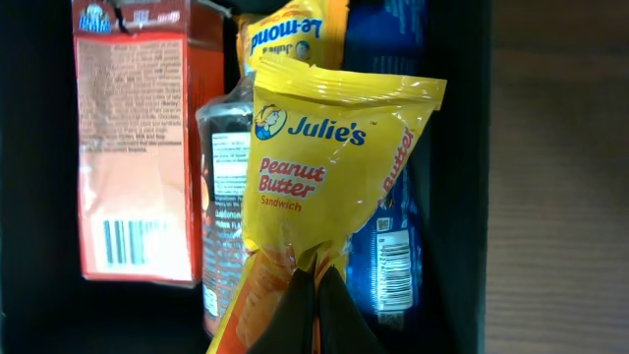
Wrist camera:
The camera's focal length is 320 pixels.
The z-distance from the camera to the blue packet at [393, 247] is 5.5 in.
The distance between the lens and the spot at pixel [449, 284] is 5.6 in.
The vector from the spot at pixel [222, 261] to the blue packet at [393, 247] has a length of 2.9 in.
